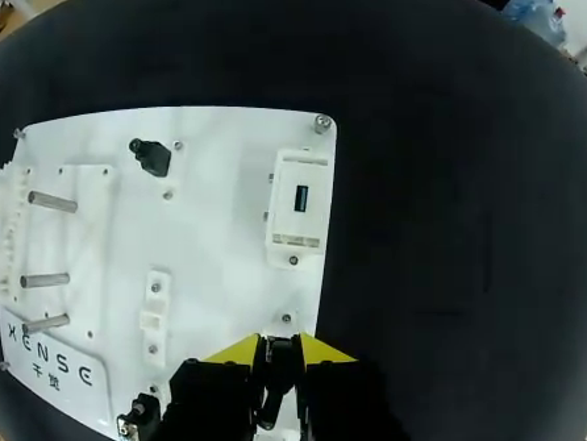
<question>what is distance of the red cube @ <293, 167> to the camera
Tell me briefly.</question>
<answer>I can't see the red cube here.</answer>
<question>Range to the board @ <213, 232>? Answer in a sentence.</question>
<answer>The distance from the camera to the board @ <213, 232> comes out to 149 millimeters.</answer>
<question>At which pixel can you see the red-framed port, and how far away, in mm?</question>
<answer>No red-framed port in view, so I can't say.</answer>
